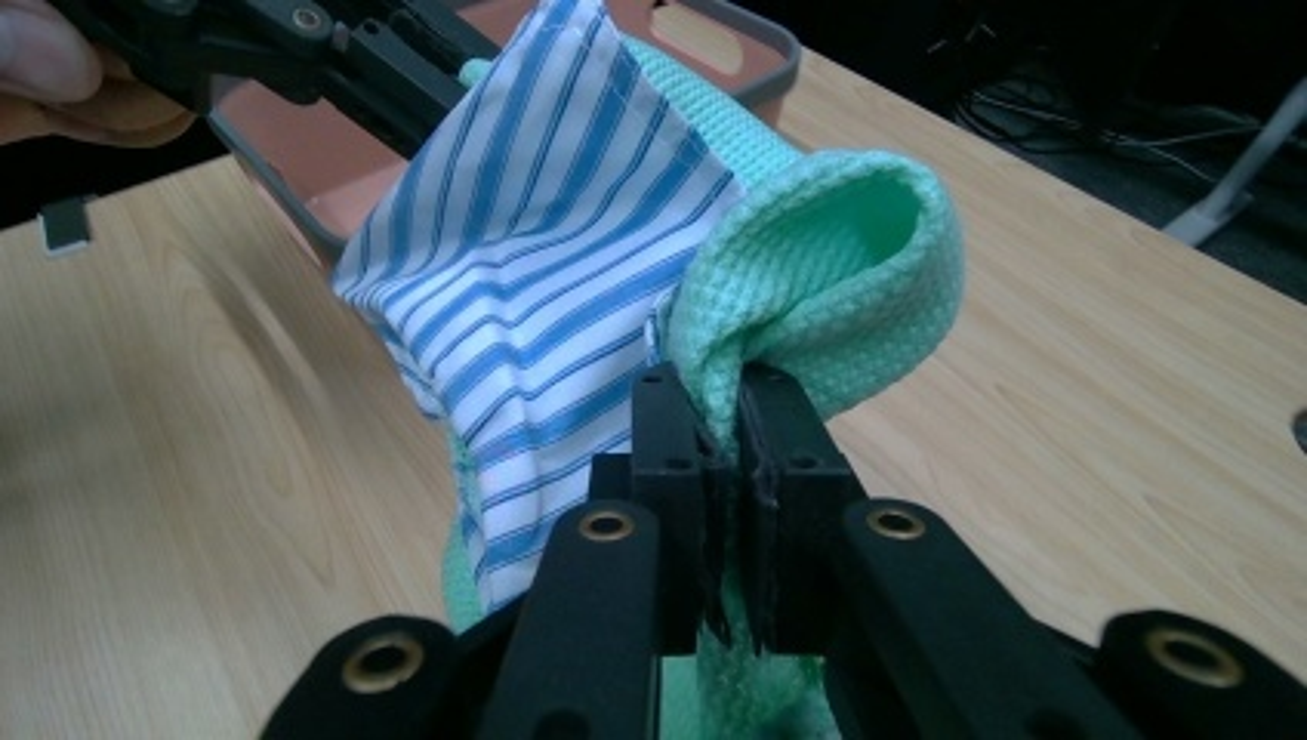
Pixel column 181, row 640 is 0.0 cm above the tabletop.
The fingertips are 16.4 cm off the tabletop.
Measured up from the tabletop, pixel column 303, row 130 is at 4.6 cm.
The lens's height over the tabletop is 25.7 cm.
